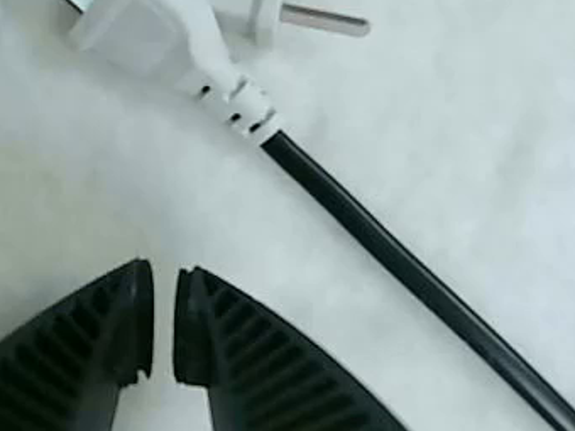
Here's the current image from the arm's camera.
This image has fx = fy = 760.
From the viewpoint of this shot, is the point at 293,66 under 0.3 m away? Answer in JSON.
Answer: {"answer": true}
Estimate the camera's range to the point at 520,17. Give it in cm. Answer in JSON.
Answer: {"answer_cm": 15.0}
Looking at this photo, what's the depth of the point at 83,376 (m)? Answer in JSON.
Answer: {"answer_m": 0.102}
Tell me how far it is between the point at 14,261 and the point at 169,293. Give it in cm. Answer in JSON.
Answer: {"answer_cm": 2.8}
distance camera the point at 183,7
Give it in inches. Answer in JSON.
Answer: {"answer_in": 5.0}
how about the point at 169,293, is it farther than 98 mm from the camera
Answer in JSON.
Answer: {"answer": true}
